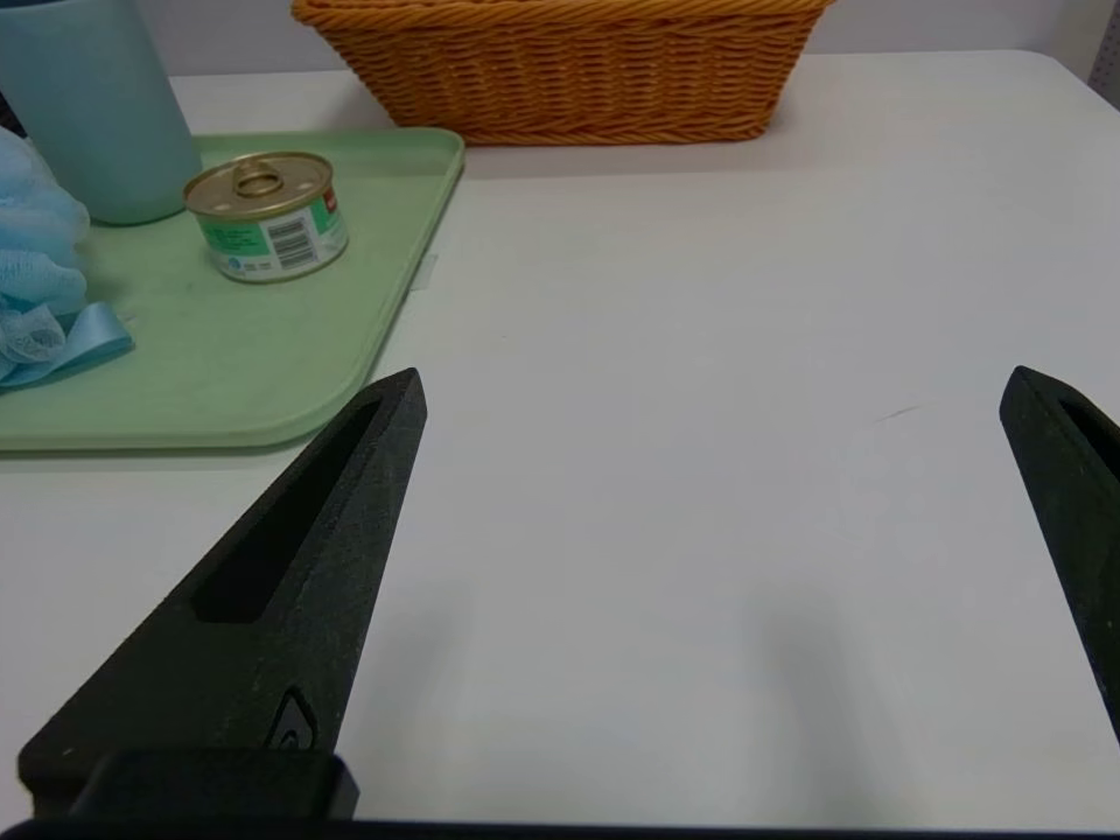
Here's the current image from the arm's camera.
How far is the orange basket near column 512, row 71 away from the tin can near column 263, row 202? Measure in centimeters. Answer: 16.0 centimeters
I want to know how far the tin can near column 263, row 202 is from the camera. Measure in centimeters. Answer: 32.6 centimeters
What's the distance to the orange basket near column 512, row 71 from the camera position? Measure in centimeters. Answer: 41.4 centimeters
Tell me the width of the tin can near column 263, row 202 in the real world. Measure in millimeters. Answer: 57 millimeters
